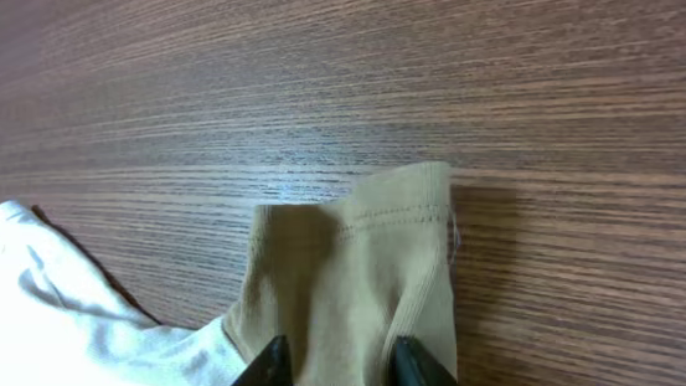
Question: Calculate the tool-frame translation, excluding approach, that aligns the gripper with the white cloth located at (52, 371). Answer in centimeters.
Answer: 13.1cm to the left, then 6.6cm down

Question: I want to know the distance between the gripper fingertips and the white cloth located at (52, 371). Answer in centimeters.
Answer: 15.7cm

